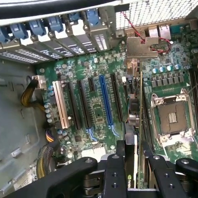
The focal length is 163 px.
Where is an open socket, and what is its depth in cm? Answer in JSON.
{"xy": [173, 118], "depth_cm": 30.3}
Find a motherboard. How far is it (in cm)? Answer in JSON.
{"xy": [95, 111], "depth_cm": 30.2}
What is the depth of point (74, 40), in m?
0.21
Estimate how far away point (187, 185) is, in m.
0.10
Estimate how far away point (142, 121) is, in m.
0.30
